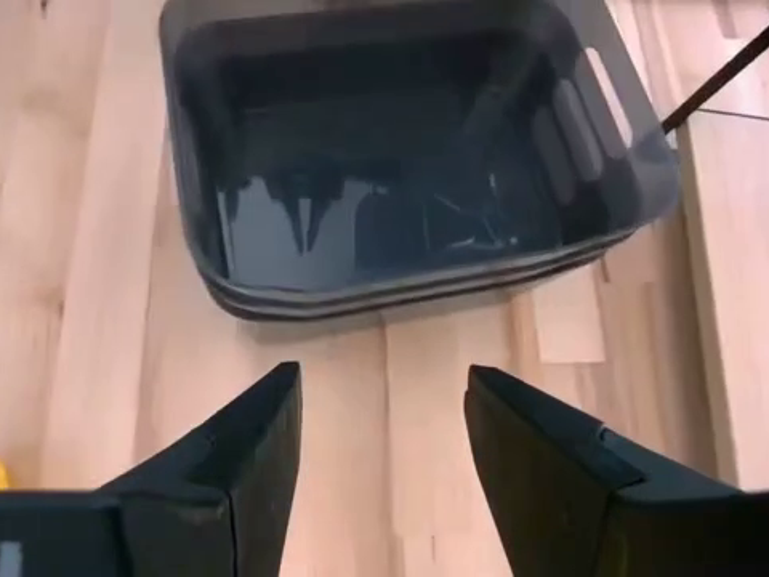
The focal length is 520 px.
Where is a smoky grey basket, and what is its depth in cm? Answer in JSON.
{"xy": [393, 146], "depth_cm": 32.7}
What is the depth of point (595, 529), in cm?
6.2
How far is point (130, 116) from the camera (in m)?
0.344
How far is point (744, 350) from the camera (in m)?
0.279
